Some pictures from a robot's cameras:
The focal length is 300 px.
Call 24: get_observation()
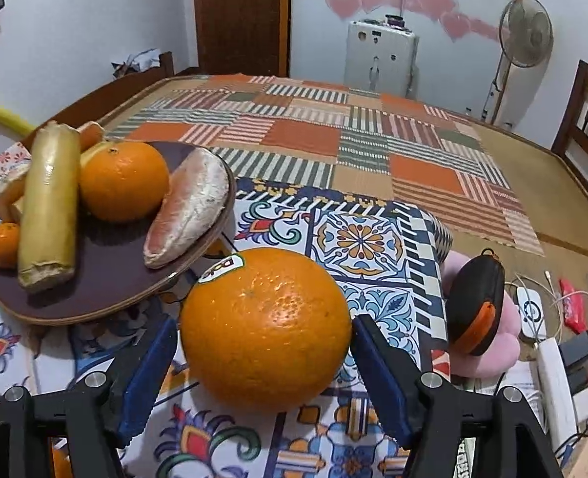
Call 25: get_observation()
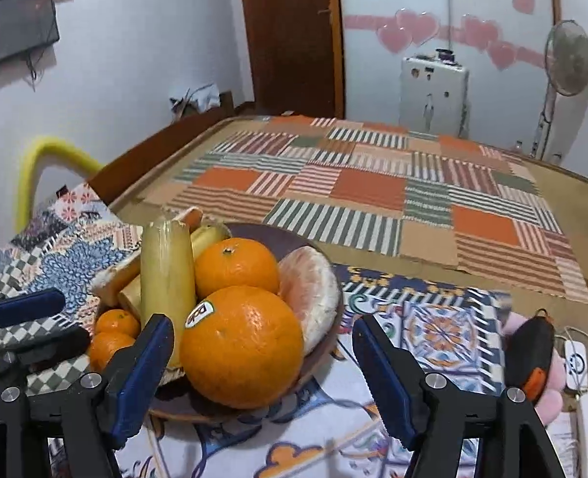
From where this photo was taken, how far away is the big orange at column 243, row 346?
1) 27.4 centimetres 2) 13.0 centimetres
2
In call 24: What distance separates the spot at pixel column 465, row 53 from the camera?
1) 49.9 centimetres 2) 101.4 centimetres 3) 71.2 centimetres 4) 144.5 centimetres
4
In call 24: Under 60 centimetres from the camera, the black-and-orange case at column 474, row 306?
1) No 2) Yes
2
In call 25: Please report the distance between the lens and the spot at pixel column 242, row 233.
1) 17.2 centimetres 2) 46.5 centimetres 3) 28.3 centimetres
3
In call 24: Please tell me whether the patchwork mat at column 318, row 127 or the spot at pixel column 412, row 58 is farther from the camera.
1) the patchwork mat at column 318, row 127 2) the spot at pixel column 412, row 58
2
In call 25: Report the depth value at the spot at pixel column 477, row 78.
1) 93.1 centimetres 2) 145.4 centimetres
2
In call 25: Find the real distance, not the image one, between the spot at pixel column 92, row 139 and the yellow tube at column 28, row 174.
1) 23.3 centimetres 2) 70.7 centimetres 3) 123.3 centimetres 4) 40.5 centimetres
4
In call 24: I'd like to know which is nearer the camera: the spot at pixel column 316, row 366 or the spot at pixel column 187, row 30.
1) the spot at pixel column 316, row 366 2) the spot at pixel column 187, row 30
1
